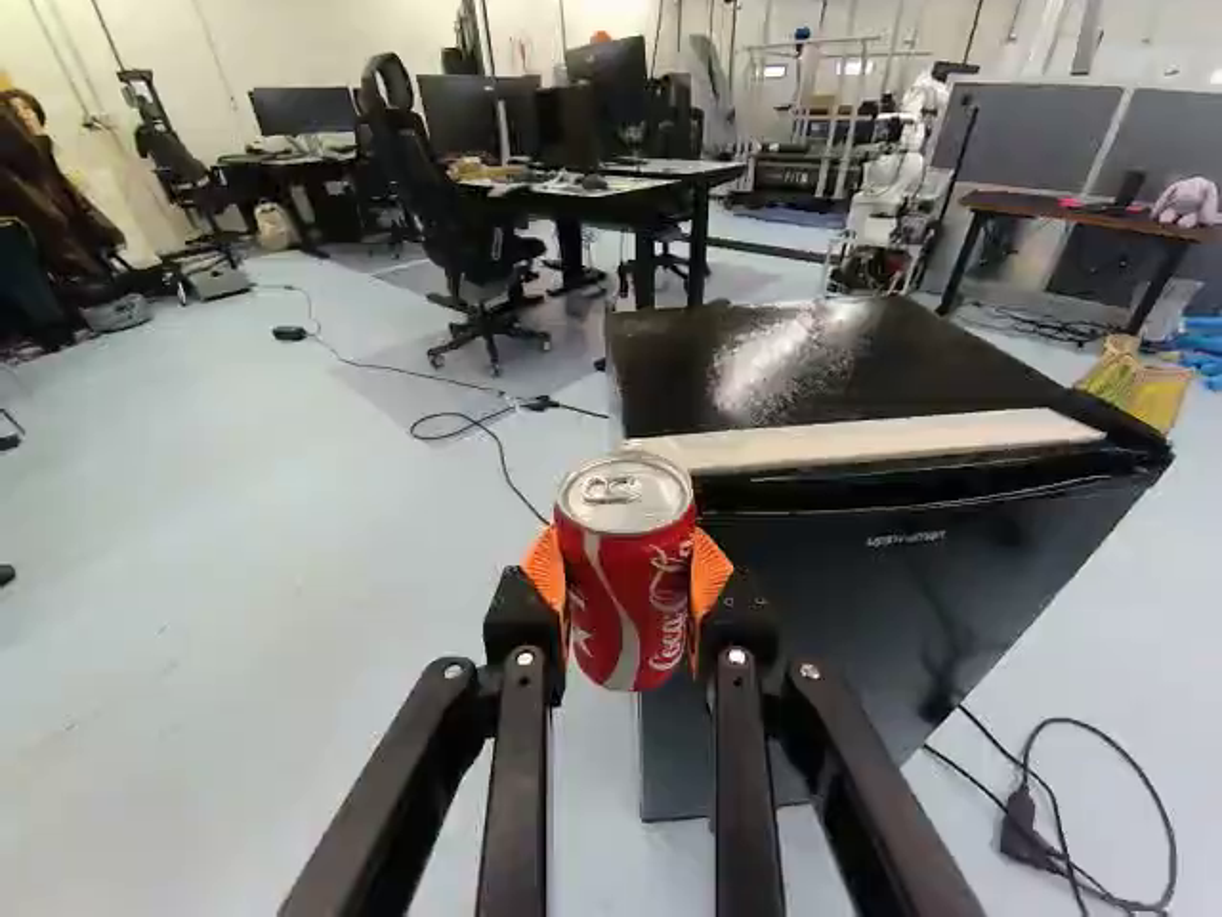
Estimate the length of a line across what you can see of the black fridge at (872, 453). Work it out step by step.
Real size: about 54.6 cm
Opposite edges: (713, 306), (1042, 610)
Size in the image = sqrt((1042 - 713)^2 + (610 - 306)^2) = 448 px
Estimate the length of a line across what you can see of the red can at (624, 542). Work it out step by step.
Real size: about 11.1 cm
Opposite edges: (624, 453), (624, 688)
Size in the image = 688 - 453 = 235 px
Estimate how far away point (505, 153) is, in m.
2.557
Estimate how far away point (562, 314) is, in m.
2.921
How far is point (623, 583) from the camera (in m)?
0.179
